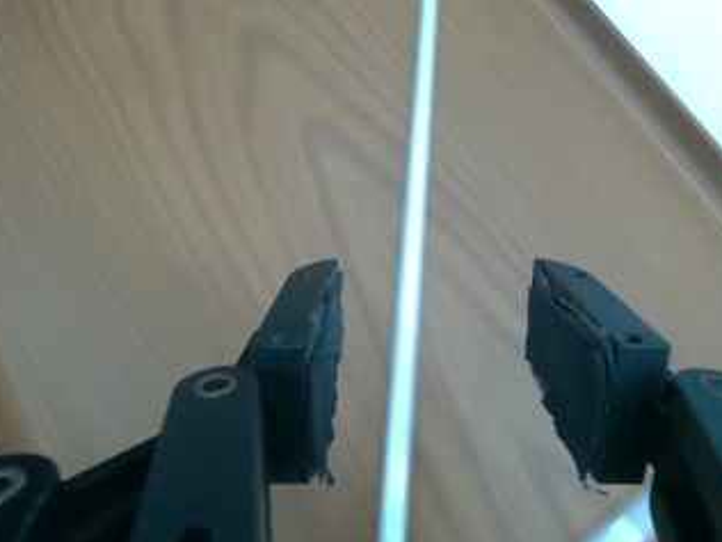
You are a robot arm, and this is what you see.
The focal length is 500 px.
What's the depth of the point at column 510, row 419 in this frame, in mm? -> About 163 millimeters
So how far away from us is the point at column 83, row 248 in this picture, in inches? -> About 7.2 inches
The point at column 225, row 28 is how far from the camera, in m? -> About 0.207 meters
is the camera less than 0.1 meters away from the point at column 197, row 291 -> Nope
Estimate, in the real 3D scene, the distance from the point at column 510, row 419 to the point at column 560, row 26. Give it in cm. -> About 16.4 centimeters
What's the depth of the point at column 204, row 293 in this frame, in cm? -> About 17.7 centimeters
